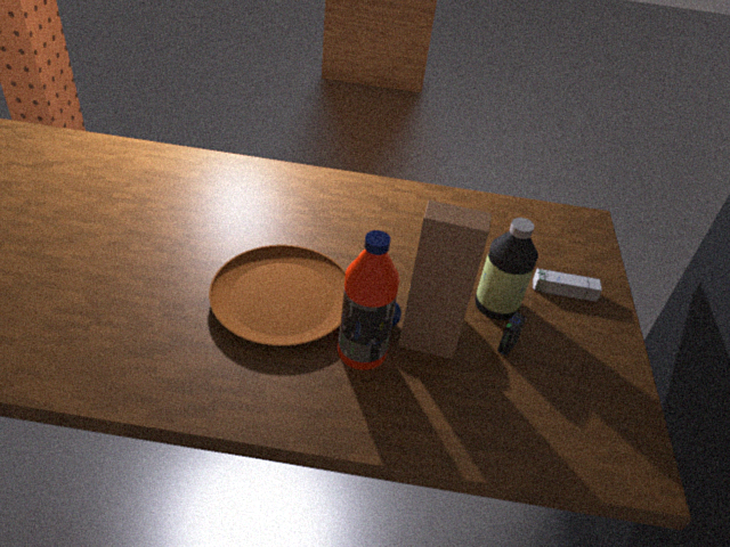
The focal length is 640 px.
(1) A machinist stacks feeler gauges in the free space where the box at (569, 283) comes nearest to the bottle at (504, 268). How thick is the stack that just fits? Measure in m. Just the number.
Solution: 0.04
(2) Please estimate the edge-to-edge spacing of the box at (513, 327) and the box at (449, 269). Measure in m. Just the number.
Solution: 0.06
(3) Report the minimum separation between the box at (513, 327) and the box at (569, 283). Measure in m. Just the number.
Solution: 0.11
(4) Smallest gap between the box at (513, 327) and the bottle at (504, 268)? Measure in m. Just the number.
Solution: 0.03
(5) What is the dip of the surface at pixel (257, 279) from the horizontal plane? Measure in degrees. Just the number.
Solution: 0
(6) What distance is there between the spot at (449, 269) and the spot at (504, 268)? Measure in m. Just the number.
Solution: 0.14
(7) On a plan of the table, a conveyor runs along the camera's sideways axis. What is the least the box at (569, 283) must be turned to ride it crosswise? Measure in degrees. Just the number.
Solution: 86
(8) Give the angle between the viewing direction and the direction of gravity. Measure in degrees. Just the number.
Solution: 48
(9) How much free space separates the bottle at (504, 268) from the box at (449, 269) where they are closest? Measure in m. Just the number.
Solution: 0.07
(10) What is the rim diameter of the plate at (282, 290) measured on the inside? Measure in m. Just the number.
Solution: 0.20
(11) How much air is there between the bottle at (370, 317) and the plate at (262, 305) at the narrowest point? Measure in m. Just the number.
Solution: 0.01
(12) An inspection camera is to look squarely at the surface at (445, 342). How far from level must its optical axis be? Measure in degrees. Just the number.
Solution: 0
